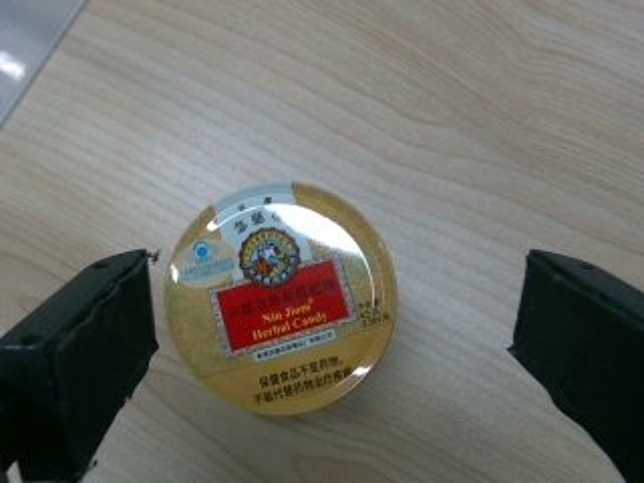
Question: Determine whether the round candy tin is wider than 3cm.
A. Yes
B. No
Answer: A

Question: The round candy tin — depth?
A. 7.3cm
B. 12.9cm
Answer: B

